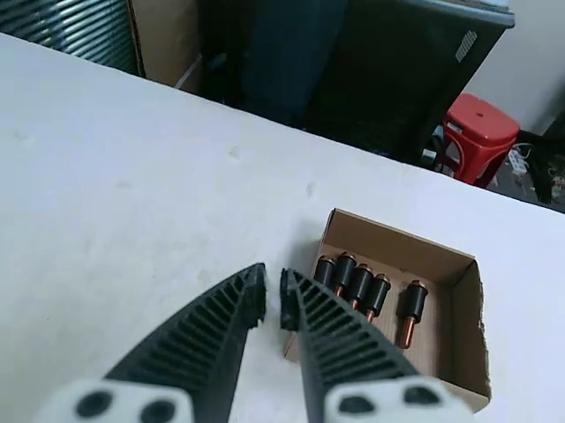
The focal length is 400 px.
Point (x=390, y=378) is at a depth of 8.5 cm.
The distance between the lens and point (x=212, y=321) is 10.6 cm.
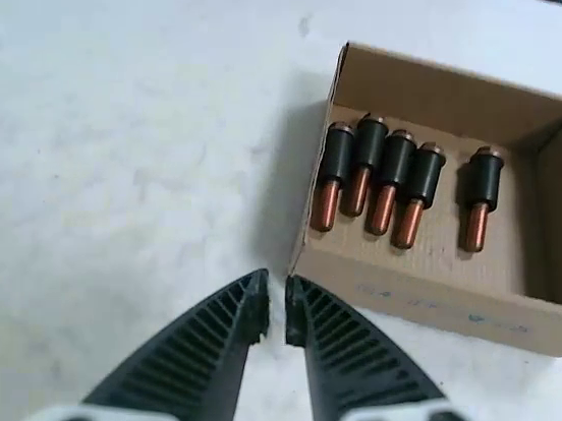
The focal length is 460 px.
Point (x=398, y=179) is at a depth of 26.8 cm.
The distance between the lens and point (x=22, y=252) is 23.7 cm.
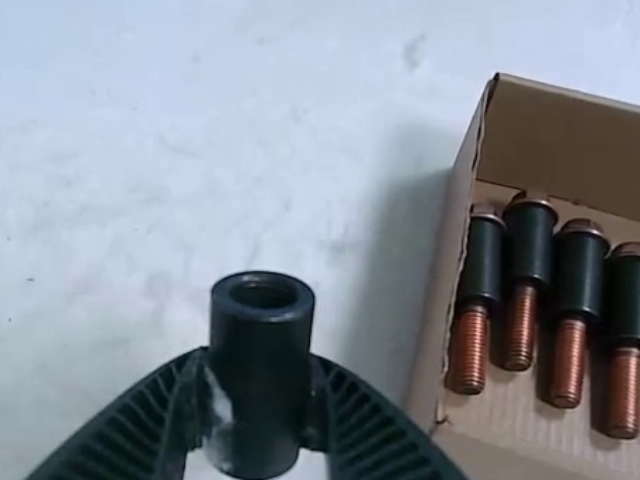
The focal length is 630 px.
Point (x=250, y=90) is at a depth of 30.0 cm.
The distance between the lens and point (x=75, y=299) is 21.9 cm.
